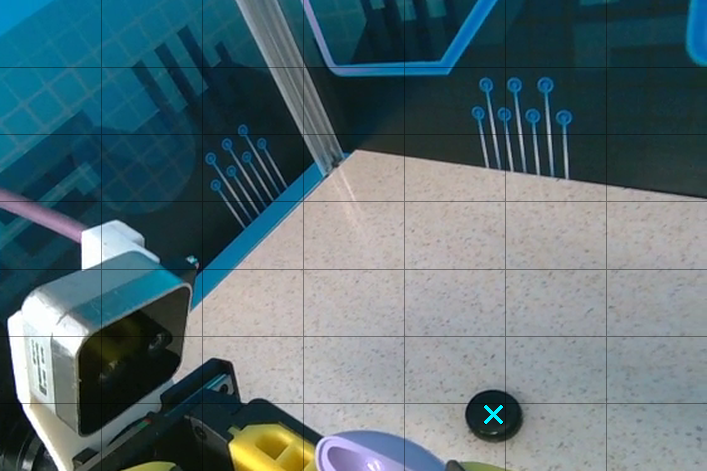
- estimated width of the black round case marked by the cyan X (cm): 4.8
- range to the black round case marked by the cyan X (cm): 43.5
